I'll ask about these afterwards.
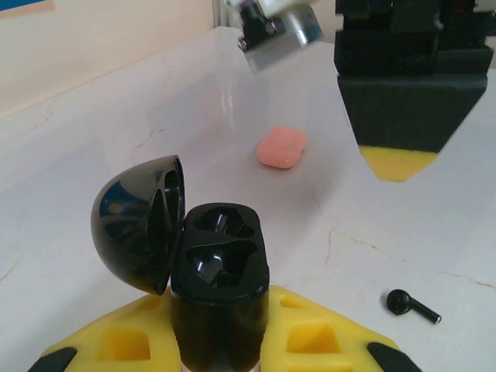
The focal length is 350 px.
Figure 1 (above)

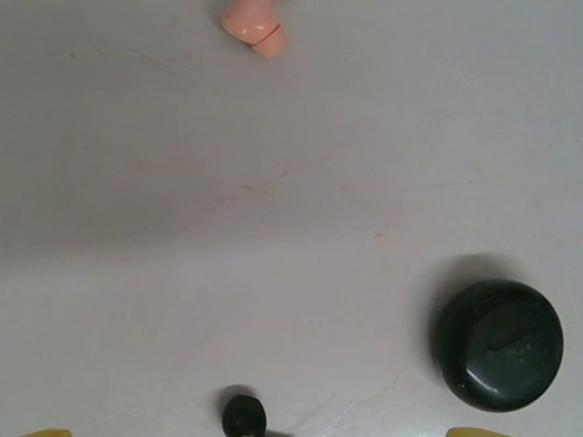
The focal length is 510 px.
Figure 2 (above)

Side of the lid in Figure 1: left.
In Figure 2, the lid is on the right.
